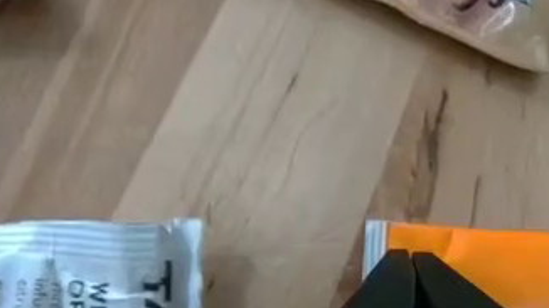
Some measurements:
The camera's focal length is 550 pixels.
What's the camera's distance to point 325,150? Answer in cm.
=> 11.3 cm
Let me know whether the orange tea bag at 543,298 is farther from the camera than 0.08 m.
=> Yes
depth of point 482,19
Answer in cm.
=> 12.1 cm
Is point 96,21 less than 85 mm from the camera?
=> No
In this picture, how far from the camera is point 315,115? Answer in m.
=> 0.115 m
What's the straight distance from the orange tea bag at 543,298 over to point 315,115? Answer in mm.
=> 61 mm
